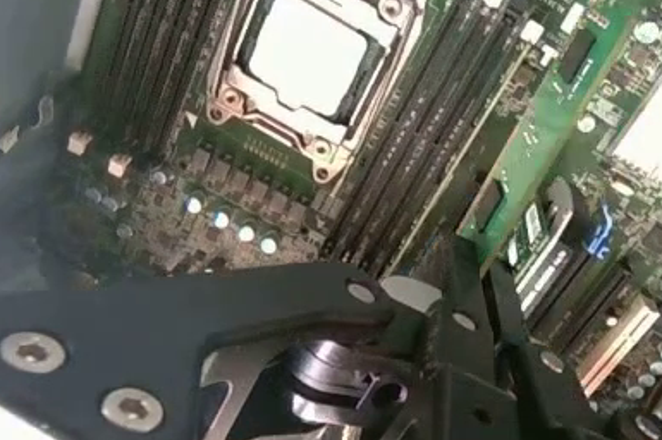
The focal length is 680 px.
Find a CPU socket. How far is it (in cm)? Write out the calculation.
Pixel: (318, 43)
Endpoints: (235, 4), (391, 89)
Apparent span = sqrt((391 - 235)^2 + (89 - 4)^2) = 178 px
Actual span ≈ 7.5 cm
Depth = focal length * actual span / apparent span = 680 * 7.5 / 178 = 28.7 cm
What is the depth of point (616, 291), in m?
0.332
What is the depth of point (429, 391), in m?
0.100
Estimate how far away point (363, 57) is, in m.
0.294
